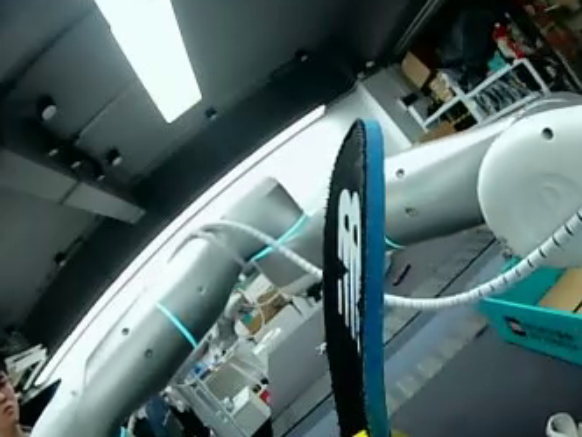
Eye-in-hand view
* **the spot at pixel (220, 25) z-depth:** 3.25 m.
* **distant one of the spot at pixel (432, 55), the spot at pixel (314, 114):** The spot at pixel (314, 114).
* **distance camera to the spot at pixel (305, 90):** 5.13 m.
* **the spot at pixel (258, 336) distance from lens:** 4.44 m.
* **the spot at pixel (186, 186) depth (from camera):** 4.95 m.
